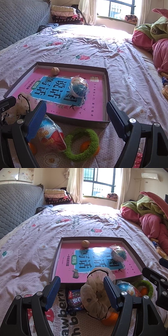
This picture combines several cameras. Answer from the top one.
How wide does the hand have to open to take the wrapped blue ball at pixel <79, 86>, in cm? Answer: 4.9 cm
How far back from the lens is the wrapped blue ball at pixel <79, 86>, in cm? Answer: 23.6 cm
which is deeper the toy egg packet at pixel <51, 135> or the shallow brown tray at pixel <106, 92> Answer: the shallow brown tray
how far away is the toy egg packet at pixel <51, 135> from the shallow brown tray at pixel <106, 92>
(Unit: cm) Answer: 19.9 cm
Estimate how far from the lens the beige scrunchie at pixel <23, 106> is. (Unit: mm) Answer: 168 mm
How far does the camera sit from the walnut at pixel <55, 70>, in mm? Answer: 344 mm
